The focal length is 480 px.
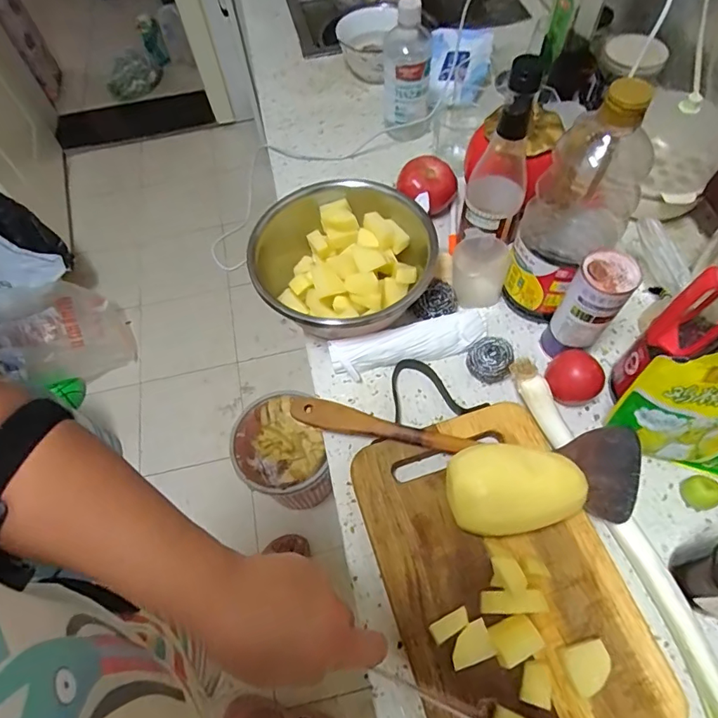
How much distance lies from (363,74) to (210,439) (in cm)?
95.9

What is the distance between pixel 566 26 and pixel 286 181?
0.466 meters

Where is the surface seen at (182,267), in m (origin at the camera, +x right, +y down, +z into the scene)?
(-0.644, -0.332, 1.736)

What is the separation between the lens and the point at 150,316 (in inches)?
62.72

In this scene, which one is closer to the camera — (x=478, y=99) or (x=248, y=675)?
(x=248, y=675)

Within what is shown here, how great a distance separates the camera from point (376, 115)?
2.561 ft

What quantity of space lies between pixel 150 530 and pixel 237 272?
4.659ft

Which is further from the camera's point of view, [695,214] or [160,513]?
[695,214]

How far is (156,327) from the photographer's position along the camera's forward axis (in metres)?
1.564

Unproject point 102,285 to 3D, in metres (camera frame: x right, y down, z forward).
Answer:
(-0.869, -0.248, 1.612)

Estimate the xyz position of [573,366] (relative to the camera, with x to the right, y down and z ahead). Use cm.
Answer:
(22.6, 0.8, 50.2)

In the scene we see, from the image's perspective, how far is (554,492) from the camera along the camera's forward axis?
405 millimetres

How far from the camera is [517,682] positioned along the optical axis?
390 mm

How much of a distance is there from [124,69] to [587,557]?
236.0 centimetres

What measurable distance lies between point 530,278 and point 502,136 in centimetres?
15.3

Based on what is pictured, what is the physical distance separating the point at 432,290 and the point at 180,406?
106.5 centimetres

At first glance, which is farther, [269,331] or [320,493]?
[269,331]

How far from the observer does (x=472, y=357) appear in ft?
1.762

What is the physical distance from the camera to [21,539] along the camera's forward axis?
25.6 centimetres

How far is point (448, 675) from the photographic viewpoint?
39.0 cm

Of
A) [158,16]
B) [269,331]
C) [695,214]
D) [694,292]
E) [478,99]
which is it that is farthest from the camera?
[158,16]

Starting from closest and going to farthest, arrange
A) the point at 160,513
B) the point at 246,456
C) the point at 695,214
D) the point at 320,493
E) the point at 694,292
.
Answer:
1. the point at 160,513
2. the point at 694,292
3. the point at 695,214
4. the point at 246,456
5. the point at 320,493

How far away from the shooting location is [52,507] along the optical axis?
258 millimetres
